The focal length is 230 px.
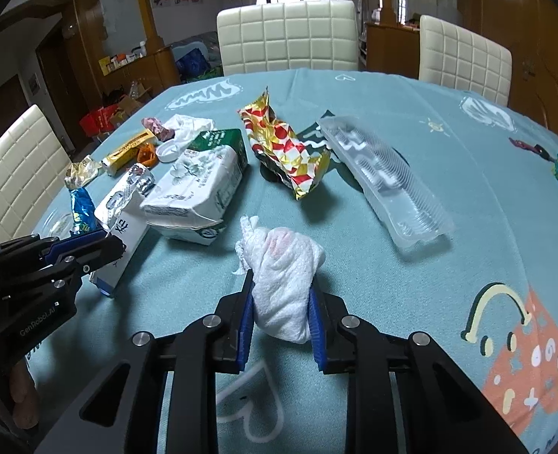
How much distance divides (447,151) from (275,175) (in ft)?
0.70

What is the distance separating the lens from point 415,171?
0.20 m

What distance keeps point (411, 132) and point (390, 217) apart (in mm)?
172

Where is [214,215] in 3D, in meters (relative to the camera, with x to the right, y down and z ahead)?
(-0.046, -0.008, 0.161)

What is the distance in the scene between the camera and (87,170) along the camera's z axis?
25.8 centimetres

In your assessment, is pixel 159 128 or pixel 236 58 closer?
pixel 159 128

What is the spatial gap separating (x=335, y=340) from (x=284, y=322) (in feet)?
0.11

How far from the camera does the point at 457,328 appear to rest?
0.348 feet

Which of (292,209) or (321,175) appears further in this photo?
(292,209)

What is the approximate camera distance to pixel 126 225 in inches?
6.04

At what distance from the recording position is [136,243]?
0.535 feet

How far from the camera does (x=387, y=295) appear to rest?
0.428ft

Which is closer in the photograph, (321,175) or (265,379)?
(265,379)

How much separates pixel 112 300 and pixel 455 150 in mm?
394

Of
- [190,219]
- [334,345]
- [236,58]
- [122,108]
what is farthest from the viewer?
[122,108]

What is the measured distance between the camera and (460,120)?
27.2 cm

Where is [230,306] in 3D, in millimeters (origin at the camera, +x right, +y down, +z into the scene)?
(-20, 32, 90)

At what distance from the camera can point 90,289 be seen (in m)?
0.15

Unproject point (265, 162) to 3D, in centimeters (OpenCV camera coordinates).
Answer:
(-1.1, -5.3, 18.8)

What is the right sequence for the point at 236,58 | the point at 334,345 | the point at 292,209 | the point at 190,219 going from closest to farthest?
the point at 334,345 < the point at 190,219 < the point at 292,209 < the point at 236,58

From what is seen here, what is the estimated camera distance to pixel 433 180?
190mm

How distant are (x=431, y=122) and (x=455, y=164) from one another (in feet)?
0.34

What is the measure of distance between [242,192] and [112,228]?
0.11m
